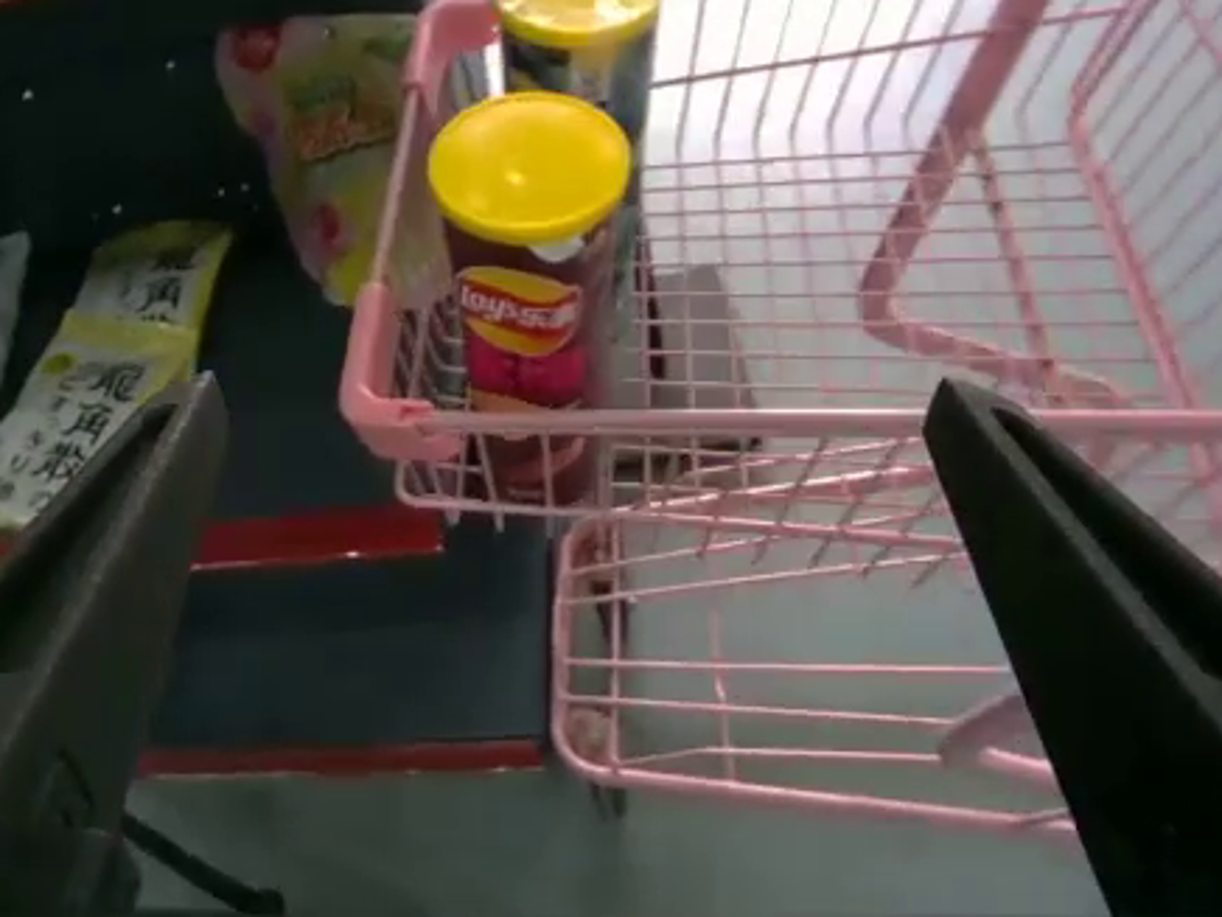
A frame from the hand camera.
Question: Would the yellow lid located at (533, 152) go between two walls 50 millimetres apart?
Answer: No.

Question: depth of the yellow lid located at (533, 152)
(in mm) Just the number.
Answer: 313

